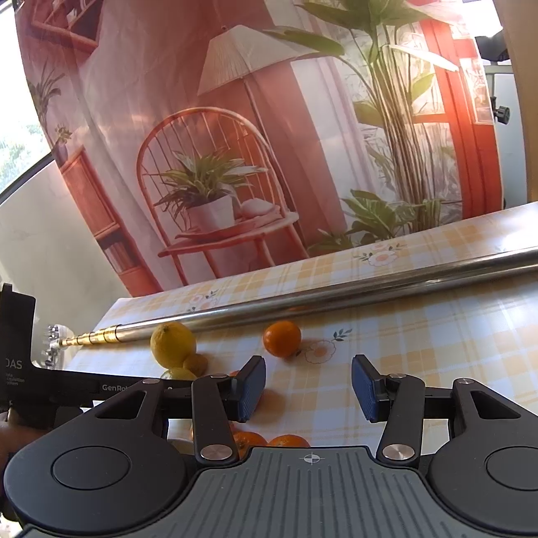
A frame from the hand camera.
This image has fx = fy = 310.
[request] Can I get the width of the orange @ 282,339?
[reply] 3.9 cm
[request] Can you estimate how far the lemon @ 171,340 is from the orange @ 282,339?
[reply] 12.7 cm
